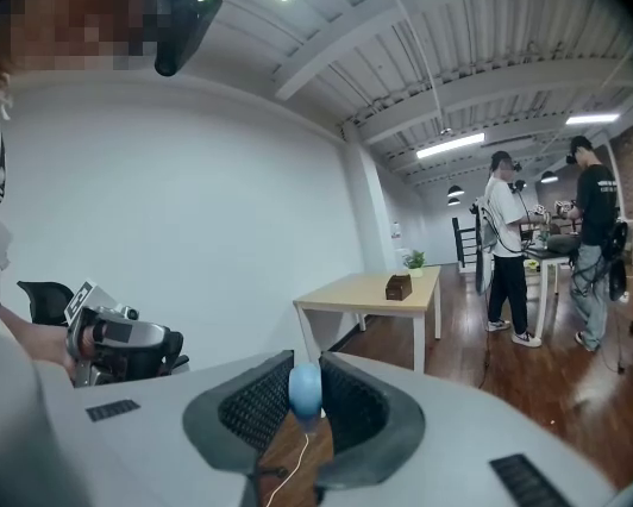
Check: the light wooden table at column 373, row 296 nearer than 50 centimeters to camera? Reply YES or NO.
NO

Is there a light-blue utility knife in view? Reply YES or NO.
NO

